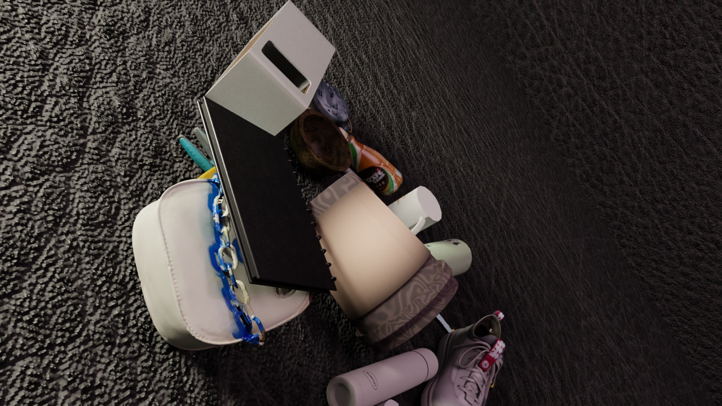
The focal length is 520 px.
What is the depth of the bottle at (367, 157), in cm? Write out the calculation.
Opposite edges: (339, 128), (401, 184)
True size parallel to the image plane ~ 16.1 cm
Size in pixels = sqrt((401 - 339)**2 + (184 - 128)**2) = 84 px
Distance from the camera = focal length * true size / size in pixels = 520 * 16.1 / 84 = 99.7 cm
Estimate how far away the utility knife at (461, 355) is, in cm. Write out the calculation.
Opposite edges: (487, 315), (486, 399)
True size parallel to the image plane ~ 16.1 cm
Size in pixels = sqrt((487 - 486)**2 + (399 - 315)**2) = 84 px
Distance from the camera = focal length * true size / size in pixels = 520 * 16.1 / 84 = 99.7 cm
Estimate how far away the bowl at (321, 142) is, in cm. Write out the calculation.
Opposite edges: (304, 111), (343, 171)
True size parallel to the image plane ~ 12.4 cm
Size in pixels = sqrt((343 - 304)**2 + (171 - 111)**2) = 72 px
Distance from the camera = focal length * true size / size in pixels = 520 * 12.4 / 72 = 89.6 cm
